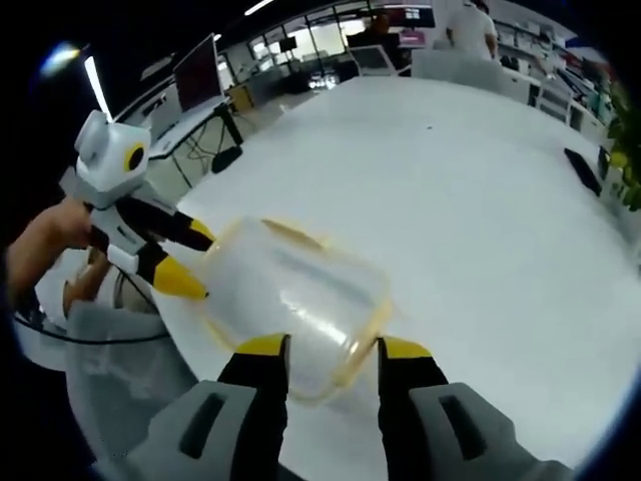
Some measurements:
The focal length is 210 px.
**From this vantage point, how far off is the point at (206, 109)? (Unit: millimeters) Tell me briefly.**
Around 482 mm.

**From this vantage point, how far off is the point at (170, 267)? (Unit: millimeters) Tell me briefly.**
Around 132 mm.

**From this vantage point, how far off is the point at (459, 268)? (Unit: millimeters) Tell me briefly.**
Around 193 mm.

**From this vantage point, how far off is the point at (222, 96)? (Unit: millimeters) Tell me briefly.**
Around 450 mm.

